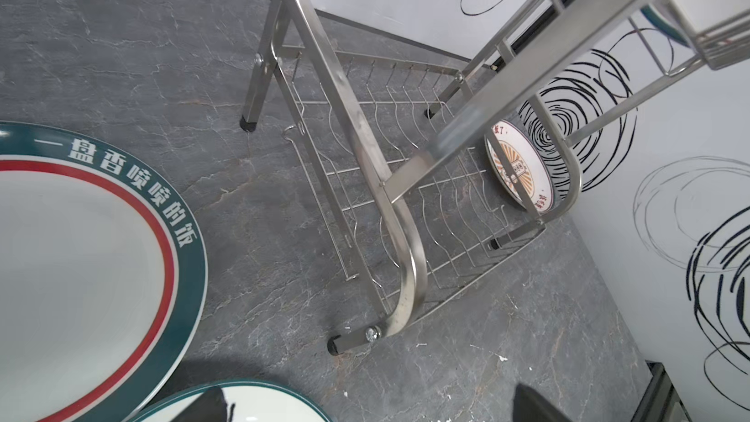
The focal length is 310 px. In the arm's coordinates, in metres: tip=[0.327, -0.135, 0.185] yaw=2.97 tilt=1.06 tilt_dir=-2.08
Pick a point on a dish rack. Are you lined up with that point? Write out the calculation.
Dish rack: at (388, 213)
Spot straight below the gripper: (250, 405)
Offset right in the picture ≈ 0.032 m
Offset up in the picture ≈ 0.089 m
Picture right, in the arm's axes = (cos(yaw), sin(yaw)) = (cos(2.97), sin(2.97)) = (-0.985, 0.171)
Picture up, in the arm's axes = (-sin(yaw), cos(yaw)) = (-0.171, -0.985)
Move = offset right * picture right + offset up * picture up = 0.032 * (-0.985, 0.171) + 0.089 * (-0.171, -0.985) = (-0.047, -0.082) m
Goal = tip + move = (0.327, -0.135) + (-0.047, -0.082) = (0.280, -0.217) m
Distance to move = sqrt((-0.047)^2 + (-0.082)^2) = 0.095 m
Lined up (within 0.02 m)? 0.095 >= 0.02, so no
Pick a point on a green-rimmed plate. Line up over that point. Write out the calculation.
Green-rimmed plate: at (71, 264)
Spot straight below the gripper: (250, 405)
Offset right in the picture ≈ -0.125 m
Offset up in the picture ≈ 0.078 m
Picture right, in the arm's axes = (cos(yaw), sin(yaw)) = (cos(2.97), sin(2.97)) = (-0.985, 0.171)
Picture up, in the arm's axes = (-sin(yaw), cos(yaw)) = (-0.171, -0.985)
Move = offset right * picture right + offset up * picture up = -0.125 * (-0.985, 0.171) + 0.078 * (-0.171, -0.985) = (0.110, -0.098) m
Goal = tip + move = (0.327, -0.135) + (0.110, -0.098) = (0.437, -0.233) m
Distance to move = sqrt(0.110^2 + (-0.098)^2) = 0.147 m
Lined up to begin with (within 0.02 m)? 0.147 >= 0.02, so no
